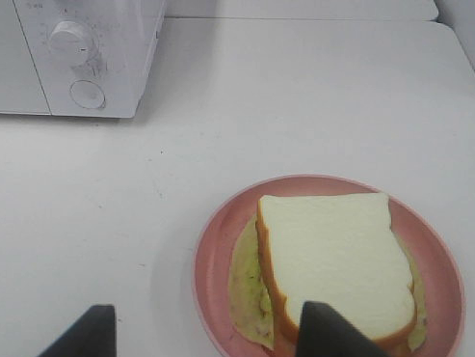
Q1. I need the sandwich seen at column 336, row 265 at the round pink plate seen at column 216, row 252. Do I move it left or right in the picture?
A1. left

Q2. Does a 30 centimeters forward stroke of the gripper carry the fingertips past the sandwich seen at column 336, row 265? Answer yes or no.
A2. yes

